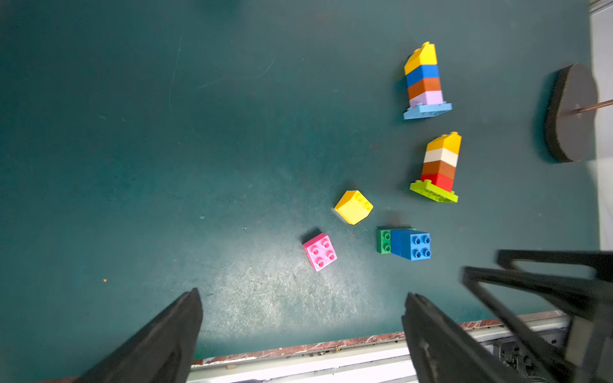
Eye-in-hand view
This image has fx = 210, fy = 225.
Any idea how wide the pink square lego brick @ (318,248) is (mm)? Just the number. 33
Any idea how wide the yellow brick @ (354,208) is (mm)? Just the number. 38
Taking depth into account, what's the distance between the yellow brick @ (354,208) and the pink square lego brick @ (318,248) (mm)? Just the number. 66
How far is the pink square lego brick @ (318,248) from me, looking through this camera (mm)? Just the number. 262
